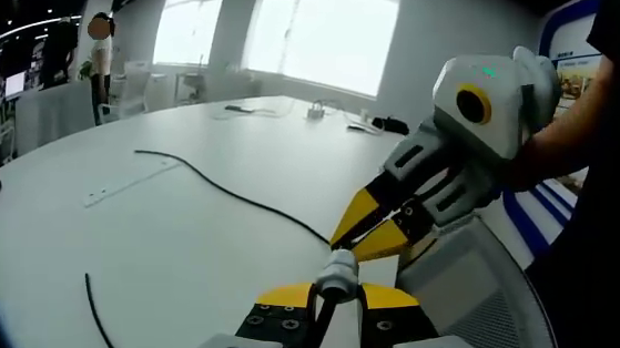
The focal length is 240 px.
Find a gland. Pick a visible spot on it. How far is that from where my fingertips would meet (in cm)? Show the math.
Where the fingertips would meet: pixel (342, 289), depth ≈ 11.6 cm
Gland: pixel (337, 269), depth ≈ 10.6 cm
Forward = object depth − fingertip depth = 10.6 − 11.6 = -1.0 cm
Right of the fingertips ≈ -0.3 cm
Down from the fingertips ≈ -1.5 cm
Straight-line distance = √(forward² + right² + down²) = √((-1.0)² + (-0.3)² + (-1.5)²) = 1.8 cm
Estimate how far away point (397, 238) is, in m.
0.153
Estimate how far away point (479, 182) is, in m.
0.148
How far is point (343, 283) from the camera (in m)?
0.100
